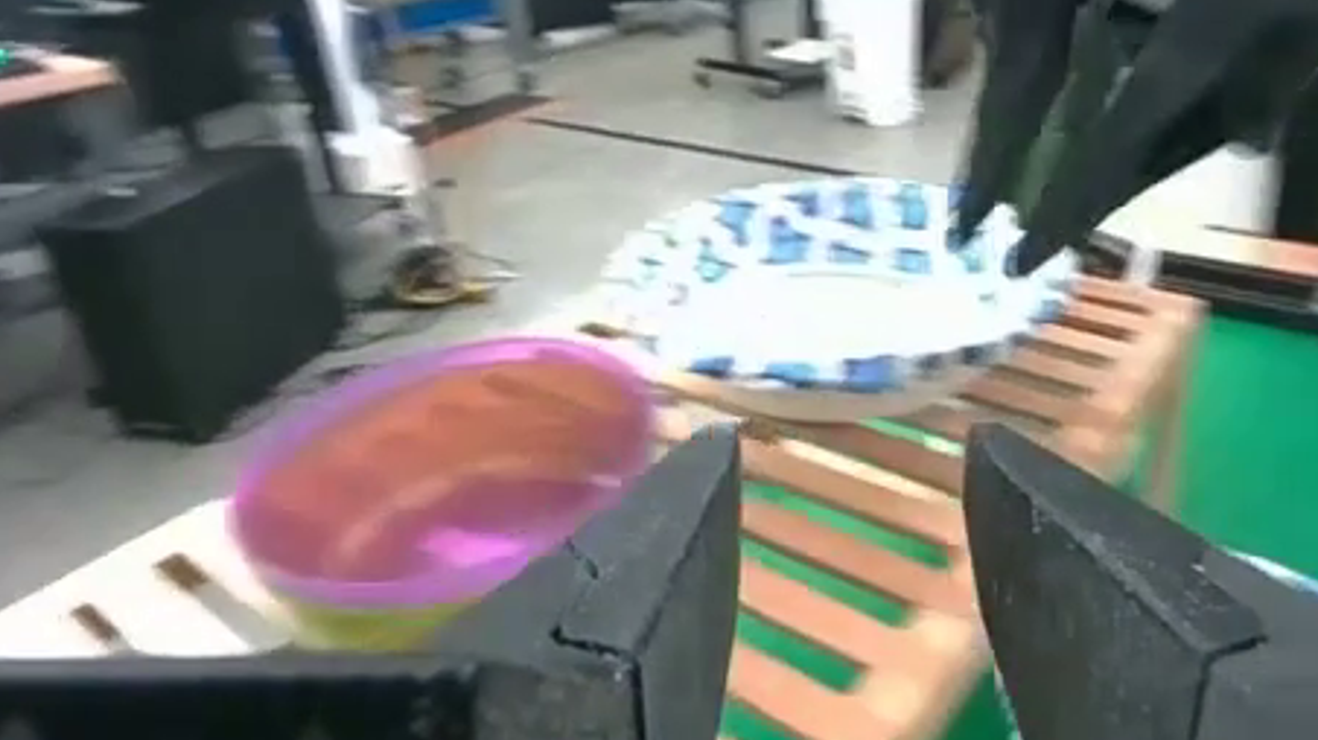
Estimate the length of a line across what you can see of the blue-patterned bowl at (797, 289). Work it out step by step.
Physical size: about 16.7 cm
Edges: (605, 300), (1065, 300)
Size in pixels = 1065 - 605 = 460 px
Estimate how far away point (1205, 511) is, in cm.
55.2
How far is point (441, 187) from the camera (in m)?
4.138
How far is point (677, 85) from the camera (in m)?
5.406
